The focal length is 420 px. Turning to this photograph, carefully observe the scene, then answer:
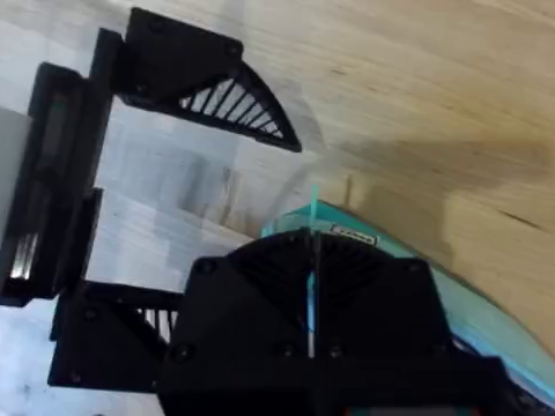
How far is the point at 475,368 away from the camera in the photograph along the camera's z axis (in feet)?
0.323

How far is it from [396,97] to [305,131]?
0.240 ft

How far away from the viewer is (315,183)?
329 millimetres

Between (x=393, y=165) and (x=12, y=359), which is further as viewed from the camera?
(x=12, y=359)

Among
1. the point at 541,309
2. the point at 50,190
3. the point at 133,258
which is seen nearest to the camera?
the point at 50,190

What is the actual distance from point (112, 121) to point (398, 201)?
0.796ft

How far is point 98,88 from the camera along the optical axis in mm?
178

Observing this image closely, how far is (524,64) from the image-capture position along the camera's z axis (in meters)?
0.296

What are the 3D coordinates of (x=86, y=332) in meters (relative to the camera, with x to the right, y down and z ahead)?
(-0.084, 0.055, 0.194)

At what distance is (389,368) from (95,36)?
0.367 metres

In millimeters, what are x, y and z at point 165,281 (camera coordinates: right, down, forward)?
(-91, 60, 356)

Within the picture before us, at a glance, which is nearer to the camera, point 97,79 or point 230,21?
point 97,79

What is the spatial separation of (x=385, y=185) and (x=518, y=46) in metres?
0.140

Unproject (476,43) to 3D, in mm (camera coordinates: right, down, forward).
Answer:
(148, -122, 302)

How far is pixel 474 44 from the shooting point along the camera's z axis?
0.993 feet

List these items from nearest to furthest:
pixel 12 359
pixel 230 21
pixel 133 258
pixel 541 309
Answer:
pixel 541 309, pixel 230 21, pixel 133 258, pixel 12 359

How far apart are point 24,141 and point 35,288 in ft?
0.197

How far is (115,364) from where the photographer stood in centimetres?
19.3

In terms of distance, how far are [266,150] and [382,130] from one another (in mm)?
91

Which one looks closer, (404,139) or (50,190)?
(50,190)

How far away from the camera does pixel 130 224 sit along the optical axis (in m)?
0.361

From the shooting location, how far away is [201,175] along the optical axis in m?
0.348

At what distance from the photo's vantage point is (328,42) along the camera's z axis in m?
0.324
